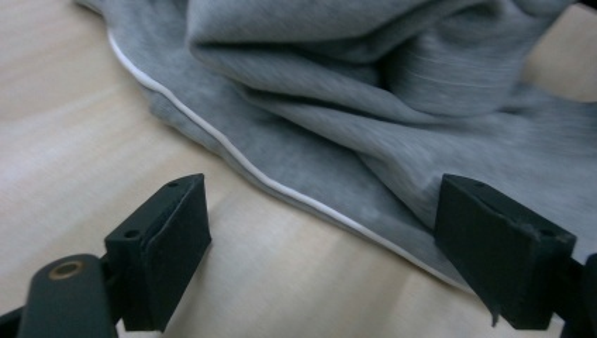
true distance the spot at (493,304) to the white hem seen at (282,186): 6cm
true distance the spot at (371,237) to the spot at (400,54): 6cm
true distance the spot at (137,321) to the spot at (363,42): 9cm
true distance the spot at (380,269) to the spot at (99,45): 16cm
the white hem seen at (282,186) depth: 10cm
